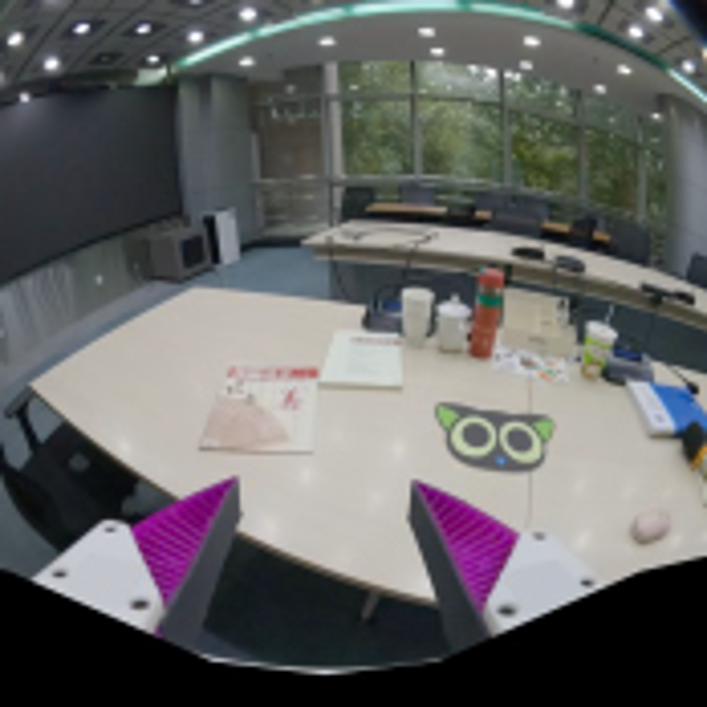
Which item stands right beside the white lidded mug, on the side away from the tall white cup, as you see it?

The red bottle with a green band

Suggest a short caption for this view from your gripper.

Robot gripper at a meeting-room table

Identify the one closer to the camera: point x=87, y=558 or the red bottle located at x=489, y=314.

Point x=87, y=558.

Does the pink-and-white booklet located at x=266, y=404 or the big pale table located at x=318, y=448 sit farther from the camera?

The pink-and-white booklet.

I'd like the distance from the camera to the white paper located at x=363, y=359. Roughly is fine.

86 cm.

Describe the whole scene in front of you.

My gripper's two purple-ridged fingers are in front of a pale table in a large meeting room. Booklets, cups, a bottle and a flat cat-face shape are spread over the table. Behind it are more tables and chairs, with tall windows looking out on green trees and a big dark screen to the left.

